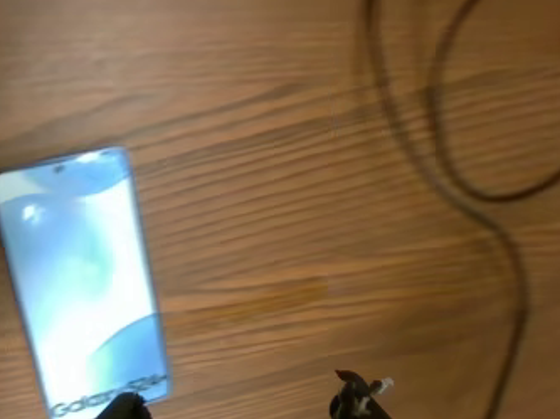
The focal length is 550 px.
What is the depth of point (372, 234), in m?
0.385
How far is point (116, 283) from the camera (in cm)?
31.8
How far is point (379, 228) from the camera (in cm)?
38.5
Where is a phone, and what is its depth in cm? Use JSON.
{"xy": [64, 207], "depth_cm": 29.8}
